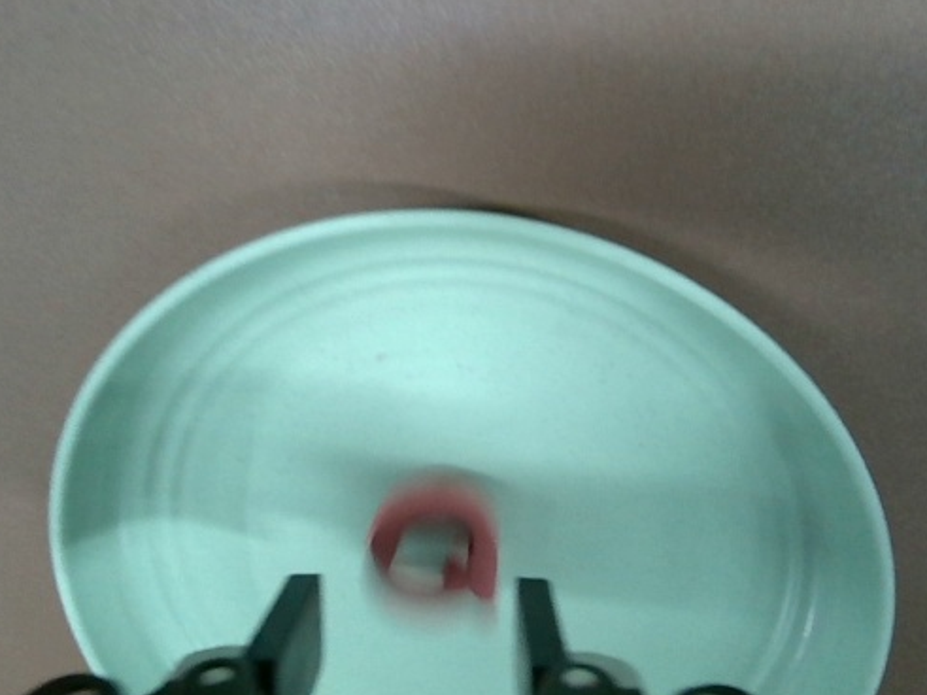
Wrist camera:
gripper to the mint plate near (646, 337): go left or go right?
Going by the photo, right.
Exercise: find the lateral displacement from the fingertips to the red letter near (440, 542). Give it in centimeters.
Around 0.5 cm right.
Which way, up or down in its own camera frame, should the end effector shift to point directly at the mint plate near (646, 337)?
Should be up.
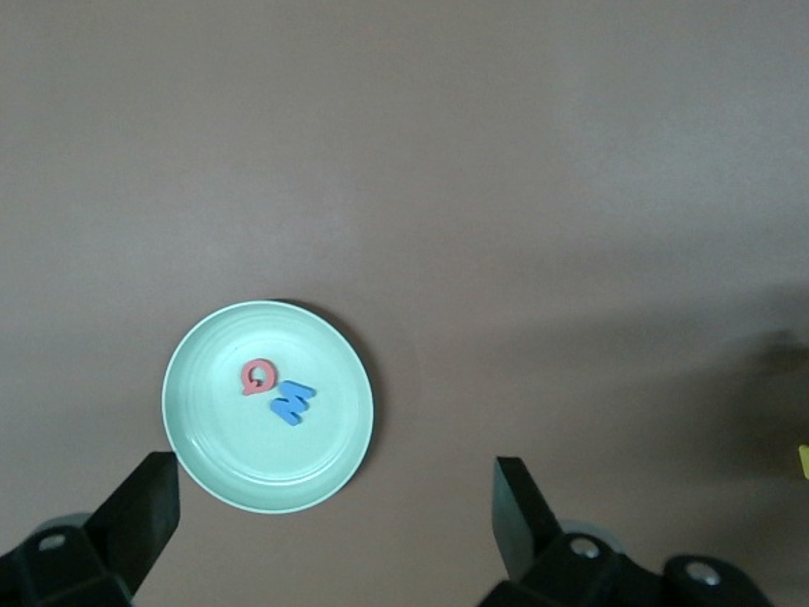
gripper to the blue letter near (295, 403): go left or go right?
Going by the photo, left.
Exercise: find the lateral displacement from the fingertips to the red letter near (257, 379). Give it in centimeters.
Around 9.7 cm left.
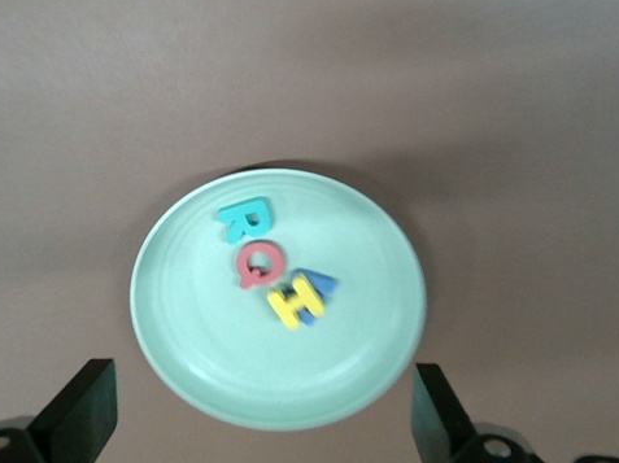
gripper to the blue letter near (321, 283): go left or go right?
Going by the photo, right.
